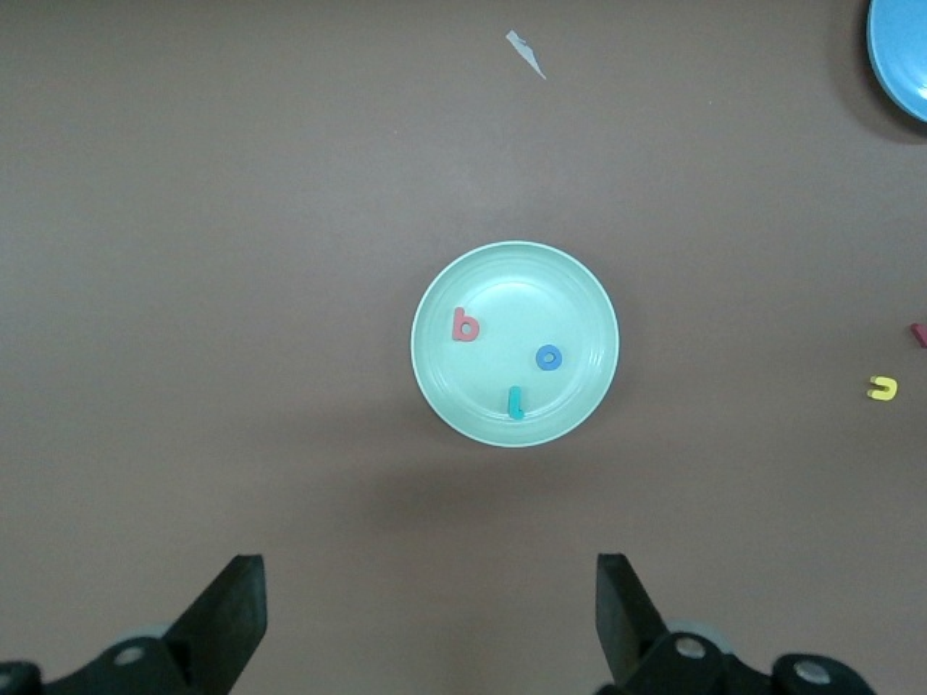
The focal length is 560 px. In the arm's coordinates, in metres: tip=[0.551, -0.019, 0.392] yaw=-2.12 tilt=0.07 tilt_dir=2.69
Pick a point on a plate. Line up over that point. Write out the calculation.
Plate: pixel (516, 340)
Spot straight below the gripper: (455, 355)
Gap right in the picture ≈ 0.060 m
Gap up in the picture ≈ 0.012 m
Picture right, in the arm's axes = (cos(yaw), sin(yaw)) = (cos(-2.12), sin(-2.12)) = (-0.522, -0.853)
Picture up, in the arm's axes = (-sin(yaw), cos(yaw)) = (0.853, -0.522)
Move = gap right * picture right + gap up * picture up = 0.060 * (-0.522, -0.853) + 0.012 * (0.853, -0.522) = (-0.021, -0.057) m
Goal = tip + move = (0.551, -0.019) + (-0.021, -0.057) = (0.530, -0.076) m
Distance to move = sqrt((-0.021)^2 + (-0.057)^2) = 0.061 m
Lined up before the move (within 0.02 m)? 0.061 >= 0.02, so no
